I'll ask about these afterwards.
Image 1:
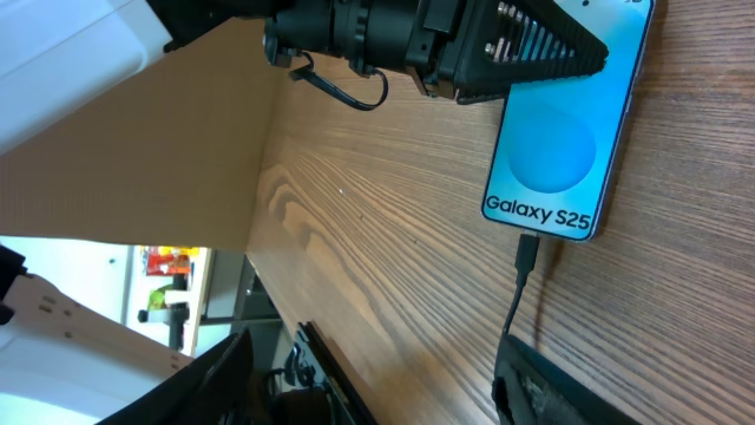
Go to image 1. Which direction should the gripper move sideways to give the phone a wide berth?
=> left
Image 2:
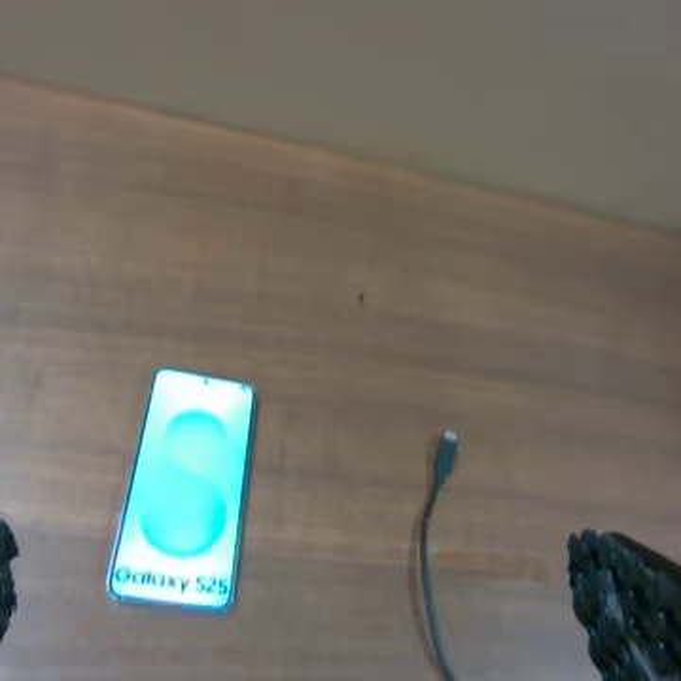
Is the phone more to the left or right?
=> left
